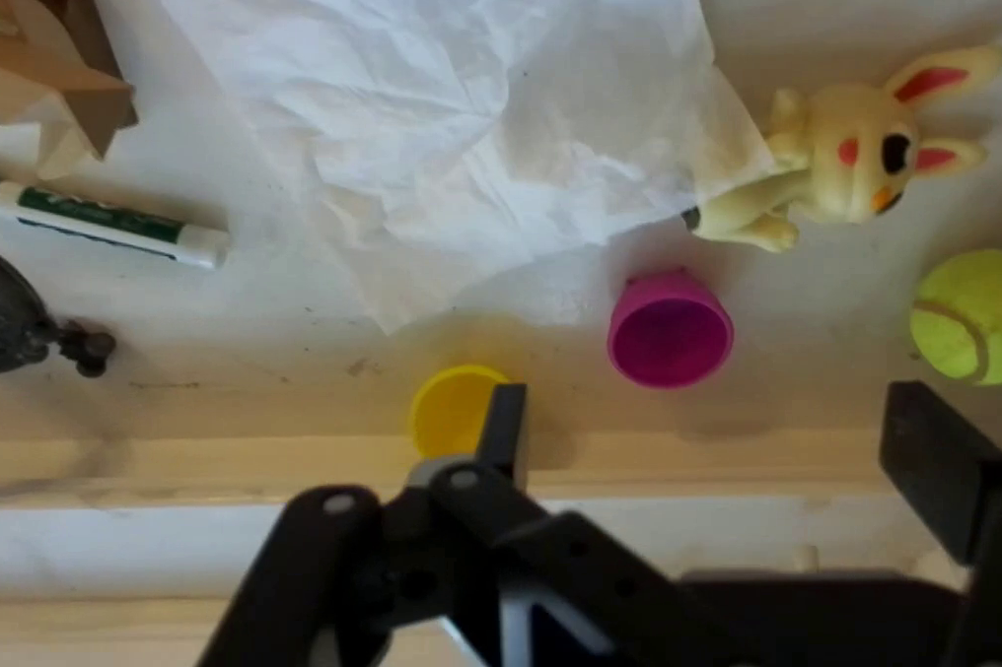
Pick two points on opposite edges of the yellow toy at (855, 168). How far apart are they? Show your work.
Real size: about 5.3 cm
Edges: (826, 87), (873, 216)
Size in pixels = sqrt((873 - 826)^2 + (216 - 87)^2) = 137 px
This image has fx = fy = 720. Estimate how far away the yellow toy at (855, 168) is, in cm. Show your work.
Distance from the camera = focal length * real size / size in pixels = 720 * 5.3 / 137 = 27.9 cm
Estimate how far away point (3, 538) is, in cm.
36.4
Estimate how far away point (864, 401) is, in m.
0.426
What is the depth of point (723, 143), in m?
0.271
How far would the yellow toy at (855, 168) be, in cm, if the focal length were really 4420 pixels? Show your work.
Distance from the camera = focal length * real size / size in pixels = 4420 * 5.3 / 137 = 171.0 cm
